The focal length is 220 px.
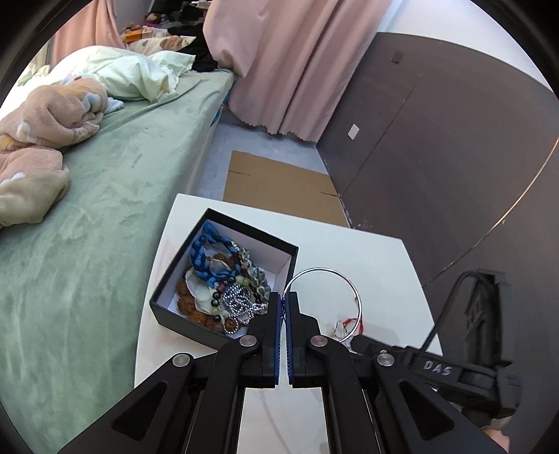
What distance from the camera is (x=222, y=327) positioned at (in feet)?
0.586

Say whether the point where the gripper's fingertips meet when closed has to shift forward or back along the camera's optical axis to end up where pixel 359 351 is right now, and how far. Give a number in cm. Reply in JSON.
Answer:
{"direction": "forward", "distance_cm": 4.4}

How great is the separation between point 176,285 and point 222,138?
4.433 ft

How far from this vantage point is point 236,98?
1.237 metres

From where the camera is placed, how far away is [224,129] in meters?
1.367

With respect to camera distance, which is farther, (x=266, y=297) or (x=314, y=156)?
(x=314, y=156)

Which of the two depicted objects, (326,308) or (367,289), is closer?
(326,308)

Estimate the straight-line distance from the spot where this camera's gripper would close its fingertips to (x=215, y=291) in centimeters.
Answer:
8.5

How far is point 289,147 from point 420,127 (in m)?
1.001

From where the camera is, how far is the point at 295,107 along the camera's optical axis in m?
1.300

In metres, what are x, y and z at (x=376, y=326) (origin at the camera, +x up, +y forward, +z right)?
(-0.116, 0.262, 0.132)

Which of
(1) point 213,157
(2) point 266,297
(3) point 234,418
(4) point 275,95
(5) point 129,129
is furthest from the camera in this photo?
(4) point 275,95

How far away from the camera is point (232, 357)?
0.213 feet

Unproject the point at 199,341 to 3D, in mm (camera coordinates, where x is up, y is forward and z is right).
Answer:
(-89, 170, -74)

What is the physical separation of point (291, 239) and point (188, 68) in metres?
1.138

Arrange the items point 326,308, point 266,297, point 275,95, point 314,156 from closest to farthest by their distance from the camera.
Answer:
point 266,297 < point 326,308 < point 275,95 < point 314,156

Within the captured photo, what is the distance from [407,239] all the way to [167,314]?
0.857 m

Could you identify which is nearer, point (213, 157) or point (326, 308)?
point (326, 308)

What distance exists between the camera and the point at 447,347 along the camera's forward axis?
485 millimetres

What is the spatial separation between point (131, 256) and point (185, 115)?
17.32 inches

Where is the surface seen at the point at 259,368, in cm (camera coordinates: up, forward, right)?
(-4.3, 6.4, -0.7)

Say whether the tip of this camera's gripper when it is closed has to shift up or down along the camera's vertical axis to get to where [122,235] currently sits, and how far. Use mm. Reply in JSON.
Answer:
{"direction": "up", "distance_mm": 44}

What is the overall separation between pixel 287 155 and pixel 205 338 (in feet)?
4.666

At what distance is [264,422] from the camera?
149mm

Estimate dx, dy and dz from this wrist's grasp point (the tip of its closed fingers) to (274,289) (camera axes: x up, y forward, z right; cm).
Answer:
(-1.7, 10.7, -0.7)

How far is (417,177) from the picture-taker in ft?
2.374

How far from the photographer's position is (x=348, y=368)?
5.9 centimetres
